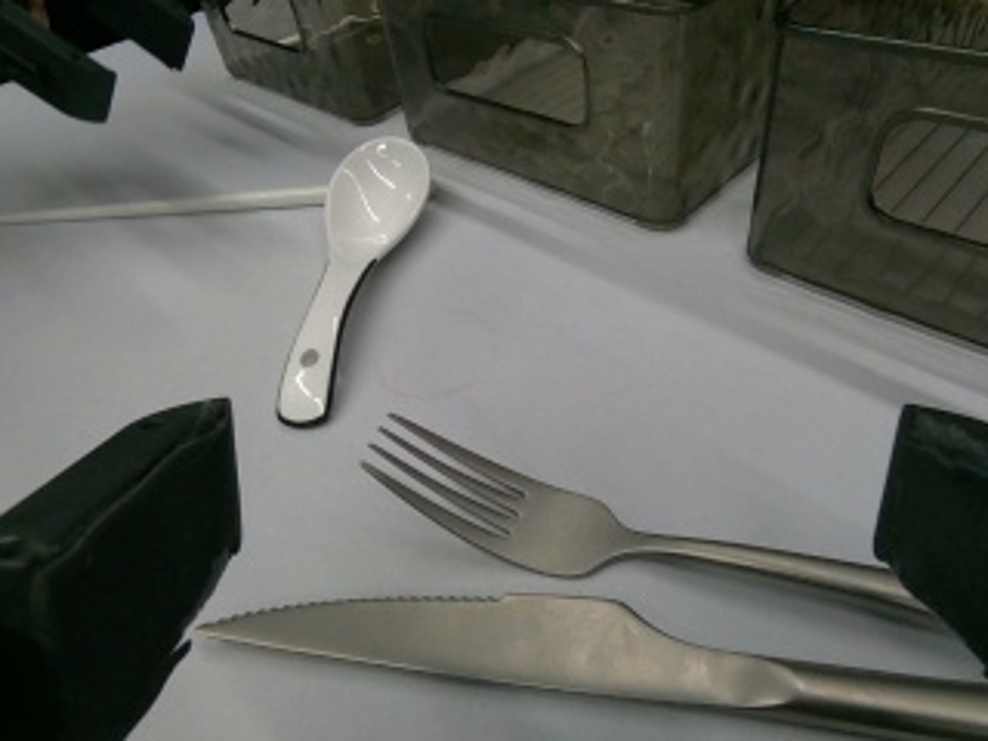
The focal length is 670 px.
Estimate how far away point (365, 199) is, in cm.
26.2
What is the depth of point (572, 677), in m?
0.137
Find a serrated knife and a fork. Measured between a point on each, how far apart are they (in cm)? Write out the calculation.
Serrated knife: at (572, 643), depth ~ 14.3 cm
Fork: at (535, 523), depth ~ 16.4 cm
Gap in the image plane ~ 2.2 cm
Depth gap = 16.4 - 14.3 = 2.1 cm
Straight-line distance = sqrt(gap in the image plane**2 + depth gap**2) = sqrt(2.2**2 + 2.1**2) = 3.0 cm
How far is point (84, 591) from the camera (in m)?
0.059
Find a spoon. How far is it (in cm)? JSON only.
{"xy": [375, 196], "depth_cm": 26.2}
